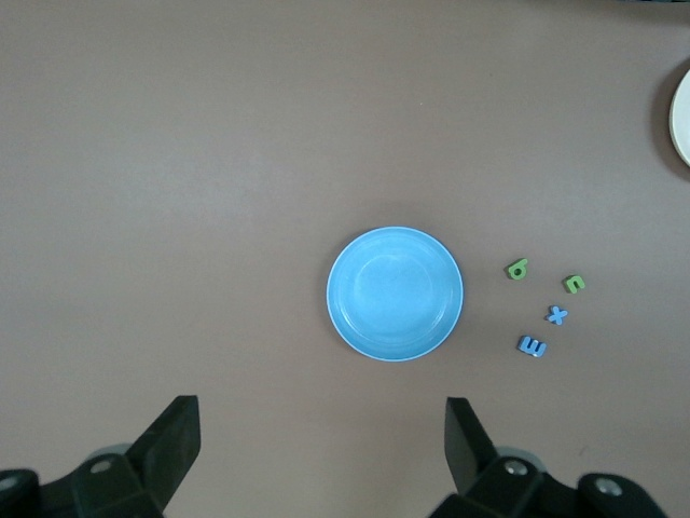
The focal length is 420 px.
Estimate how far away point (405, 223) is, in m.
0.63
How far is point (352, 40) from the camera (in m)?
0.60
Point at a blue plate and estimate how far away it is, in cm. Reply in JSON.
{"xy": [394, 291], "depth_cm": 63.2}
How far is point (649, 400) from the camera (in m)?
0.66
